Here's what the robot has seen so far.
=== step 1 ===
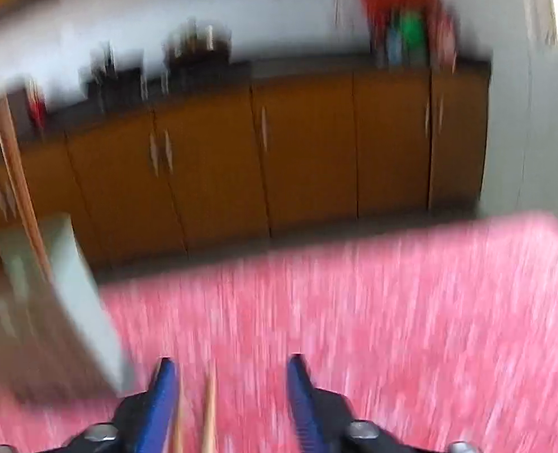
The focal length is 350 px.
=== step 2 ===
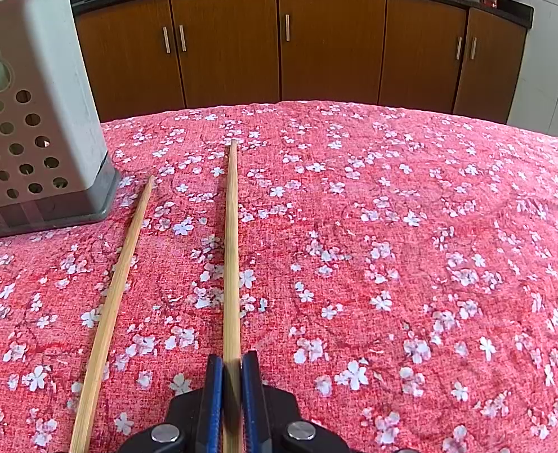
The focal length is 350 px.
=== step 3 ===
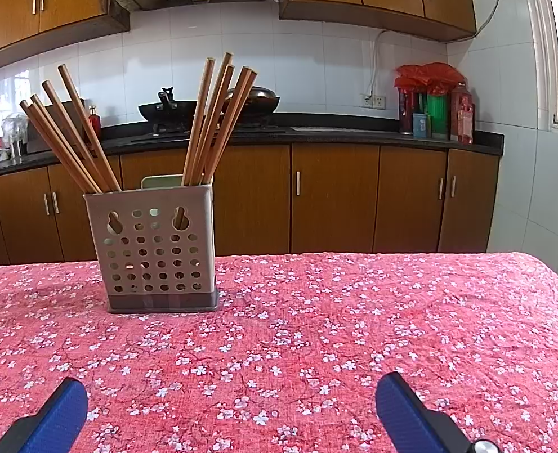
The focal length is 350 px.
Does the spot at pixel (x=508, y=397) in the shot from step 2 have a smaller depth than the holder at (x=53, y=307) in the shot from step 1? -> Yes
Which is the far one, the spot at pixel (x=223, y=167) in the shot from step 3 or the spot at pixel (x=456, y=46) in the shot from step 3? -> The spot at pixel (x=456, y=46) in the shot from step 3
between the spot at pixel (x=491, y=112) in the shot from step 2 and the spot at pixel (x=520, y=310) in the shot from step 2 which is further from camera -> The spot at pixel (x=491, y=112) in the shot from step 2
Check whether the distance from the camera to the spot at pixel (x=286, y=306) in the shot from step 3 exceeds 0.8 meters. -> No
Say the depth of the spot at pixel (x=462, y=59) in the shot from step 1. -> 1.49 meters
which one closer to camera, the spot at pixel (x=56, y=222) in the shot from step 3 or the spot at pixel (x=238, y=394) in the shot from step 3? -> The spot at pixel (x=238, y=394) in the shot from step 3
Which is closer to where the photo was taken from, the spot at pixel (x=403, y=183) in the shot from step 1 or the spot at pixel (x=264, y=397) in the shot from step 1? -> The spot at pixel (x=264, y=397) in the shot from step 1
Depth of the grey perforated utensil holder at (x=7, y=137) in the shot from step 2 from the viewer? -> 0.14 meters
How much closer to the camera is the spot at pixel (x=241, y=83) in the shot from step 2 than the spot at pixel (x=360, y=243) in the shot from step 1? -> 0.34 meters
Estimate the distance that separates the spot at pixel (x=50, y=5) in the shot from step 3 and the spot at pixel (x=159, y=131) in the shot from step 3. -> 1.02 meters
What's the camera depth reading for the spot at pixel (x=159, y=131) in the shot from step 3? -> 1.68 meters
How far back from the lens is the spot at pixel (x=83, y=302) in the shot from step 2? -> 0.14 meters
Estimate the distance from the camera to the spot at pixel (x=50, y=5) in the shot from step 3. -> 1.30 meters
